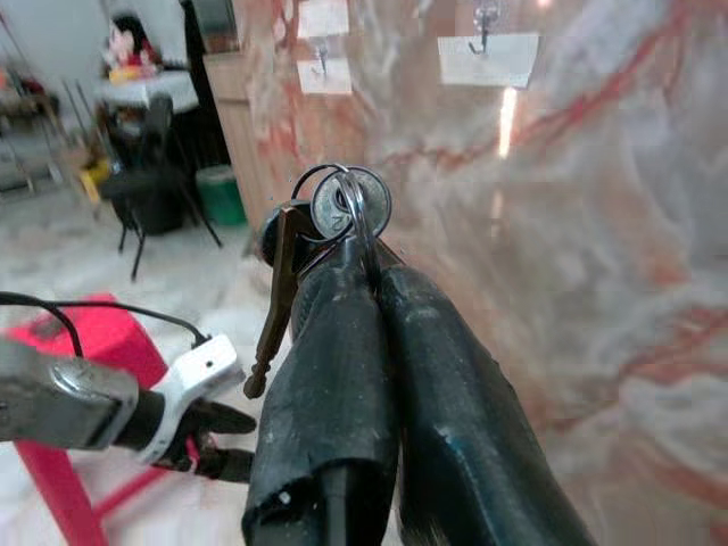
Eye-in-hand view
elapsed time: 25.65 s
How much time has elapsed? The elapsed time is 25.65 s.
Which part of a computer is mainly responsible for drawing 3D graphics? the graphics processor (GPU)
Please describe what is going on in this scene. A black gripper is holding a metal ring with keys on it, close to a marbled wall that has hooks mounted on pale rectangular patches. Another robot arm with a dark gripper reaches in from the left, near a bright pinkish-red stool. The blurry background shows a room with a black chair, a green bin and a table.
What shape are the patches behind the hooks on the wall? The patches are rectangular.
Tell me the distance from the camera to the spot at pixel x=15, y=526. Roughly 109.9 cm.
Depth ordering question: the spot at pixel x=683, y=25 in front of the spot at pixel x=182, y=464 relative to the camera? Yes.
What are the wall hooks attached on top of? pale rectangular patches
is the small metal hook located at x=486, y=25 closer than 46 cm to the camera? Yes.
